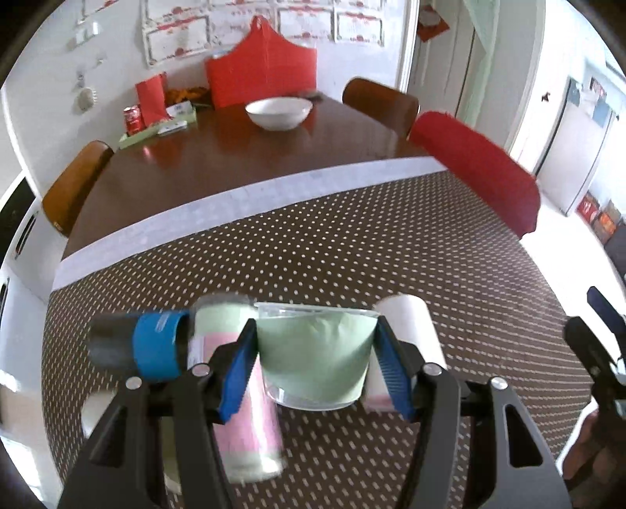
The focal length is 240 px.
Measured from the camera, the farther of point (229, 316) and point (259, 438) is point (229, 316).
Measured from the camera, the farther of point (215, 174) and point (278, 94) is point (278, 94).
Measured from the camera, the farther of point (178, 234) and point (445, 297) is point (178, 234).
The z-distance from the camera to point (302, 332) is 3.6 inches.
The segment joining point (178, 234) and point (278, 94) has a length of 29.3 inches.
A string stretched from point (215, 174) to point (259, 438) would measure 16.8 inches.
